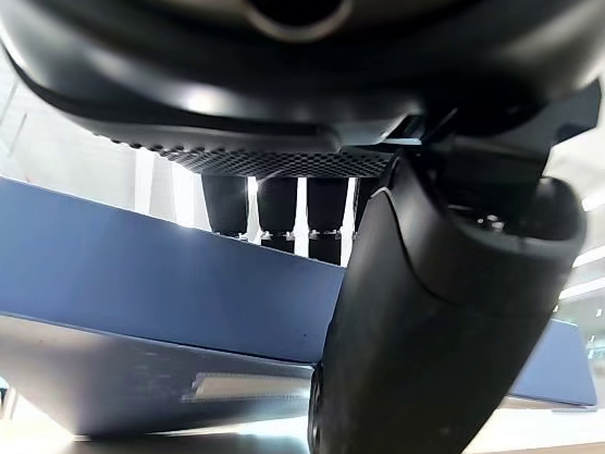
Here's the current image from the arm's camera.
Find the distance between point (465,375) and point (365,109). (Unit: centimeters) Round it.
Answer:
5 cm
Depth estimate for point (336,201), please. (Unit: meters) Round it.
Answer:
0.13 m
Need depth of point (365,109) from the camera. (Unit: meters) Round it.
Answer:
0.06 m
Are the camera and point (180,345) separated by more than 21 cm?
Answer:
no
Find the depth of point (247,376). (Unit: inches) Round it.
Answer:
4 in
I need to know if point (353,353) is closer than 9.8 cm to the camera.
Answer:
yes
